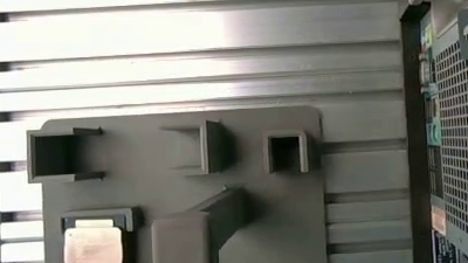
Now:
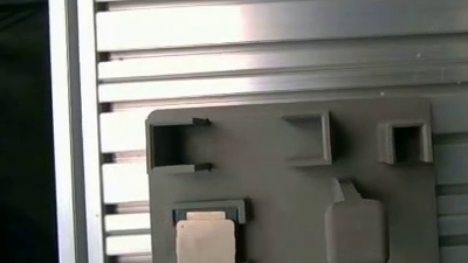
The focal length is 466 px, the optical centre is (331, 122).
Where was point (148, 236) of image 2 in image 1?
[41, 244]
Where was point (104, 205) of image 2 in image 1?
[0, 213]
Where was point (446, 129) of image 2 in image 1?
[336, 138]
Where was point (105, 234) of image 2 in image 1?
[0, 242]
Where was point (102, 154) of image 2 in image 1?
out of view
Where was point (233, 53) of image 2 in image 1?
[130, 63]
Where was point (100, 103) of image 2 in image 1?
out of view
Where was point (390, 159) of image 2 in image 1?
[268, 169]
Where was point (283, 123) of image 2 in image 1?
[172, 132]
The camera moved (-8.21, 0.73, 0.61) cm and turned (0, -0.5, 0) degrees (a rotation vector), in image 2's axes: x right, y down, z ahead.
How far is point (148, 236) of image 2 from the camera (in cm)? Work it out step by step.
Same point in image 1: (41, 244)
Lens distortion: small
Without the rotation = (41, 244) rotated by (0, 0.5, 0) degrees = (47, 243)
Parallax in x = 47 - 148 = -101 px
Pixels from centre = 47 - 331 = -284 px
Depth = (focal length · move right - pixels from centre · move ahead) / parallax = (466 · (-8.21) - (-284) · 0.61) / (-101) = (-3825.86 - (-173.24)) / (-101) = -3652.62 / (-101) = 36.2 cm
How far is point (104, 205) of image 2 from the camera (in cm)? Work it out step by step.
Same point in image 1: (0, 213)
Lens distortion: small
Without the rotation = (0, 213) rotated by (0, 0.5, 0) degrees = (6, 212)
Parallax in x = 6 - 104 = -98 px
Pixels from centre = 6 - 331 = -325 px
Depth = (focal length · move right - pixels from centre · move ahead) / parallax = (466 · (-8.21) - (-325) · 0.61) / (-98) = (-3825.86 - (-198.25)) / (-98) = -3627.61 / (-98) = 37.0 cm
